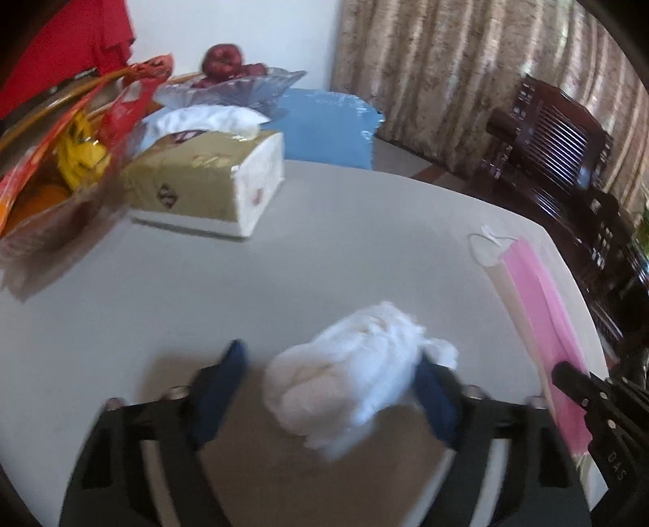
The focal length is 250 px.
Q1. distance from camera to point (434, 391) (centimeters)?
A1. 7.6 centimeters

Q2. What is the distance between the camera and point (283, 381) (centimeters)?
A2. 7.9 centimeters

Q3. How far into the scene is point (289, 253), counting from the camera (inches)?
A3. 6.4 inches

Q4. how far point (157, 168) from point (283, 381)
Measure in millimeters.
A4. 159 millimeters

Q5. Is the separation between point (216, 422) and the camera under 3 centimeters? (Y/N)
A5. N

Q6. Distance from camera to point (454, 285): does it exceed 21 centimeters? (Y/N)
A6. N

